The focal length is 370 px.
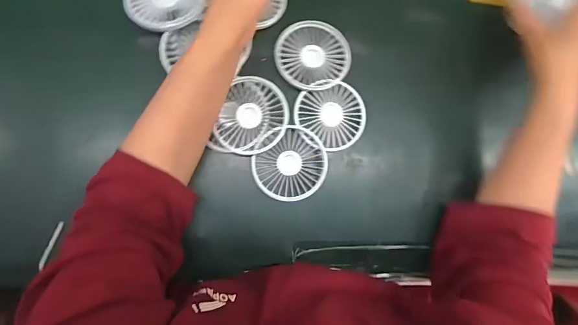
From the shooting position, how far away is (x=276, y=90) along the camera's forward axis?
1.405 ft

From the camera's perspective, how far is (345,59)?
1.491 ft

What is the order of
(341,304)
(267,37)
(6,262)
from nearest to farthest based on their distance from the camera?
(341,304), (267,37), (6,262)

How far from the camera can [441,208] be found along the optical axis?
468mm

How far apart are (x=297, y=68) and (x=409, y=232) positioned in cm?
24.4

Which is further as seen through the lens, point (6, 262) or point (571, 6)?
point (6, 262)

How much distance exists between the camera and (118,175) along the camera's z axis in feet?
1.08

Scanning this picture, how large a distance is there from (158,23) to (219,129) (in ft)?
0.44

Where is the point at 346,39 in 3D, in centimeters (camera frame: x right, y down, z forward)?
(7.1, -15.3, 45.7)

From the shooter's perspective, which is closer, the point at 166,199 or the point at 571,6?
the point at 166,199

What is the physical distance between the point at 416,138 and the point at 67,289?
0.40 metres

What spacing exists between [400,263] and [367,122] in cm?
18.0

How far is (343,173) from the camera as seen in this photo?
0.46m

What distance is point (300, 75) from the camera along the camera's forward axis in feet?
1.46

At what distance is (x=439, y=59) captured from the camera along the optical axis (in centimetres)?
46.9

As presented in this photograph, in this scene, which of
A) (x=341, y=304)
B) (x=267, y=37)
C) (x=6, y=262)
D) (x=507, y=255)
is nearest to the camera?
(x=341, y=304)

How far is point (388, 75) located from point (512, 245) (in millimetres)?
236

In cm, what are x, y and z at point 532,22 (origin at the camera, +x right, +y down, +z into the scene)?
(27.7, -15.8, 42.0)

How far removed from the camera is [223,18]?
318 millimetres

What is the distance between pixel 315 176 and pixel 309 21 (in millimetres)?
191

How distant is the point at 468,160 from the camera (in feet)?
1.66

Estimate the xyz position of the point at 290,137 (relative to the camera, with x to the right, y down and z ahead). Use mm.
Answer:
(2, -30, 443)

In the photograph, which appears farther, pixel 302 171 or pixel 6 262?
pixel 6 262
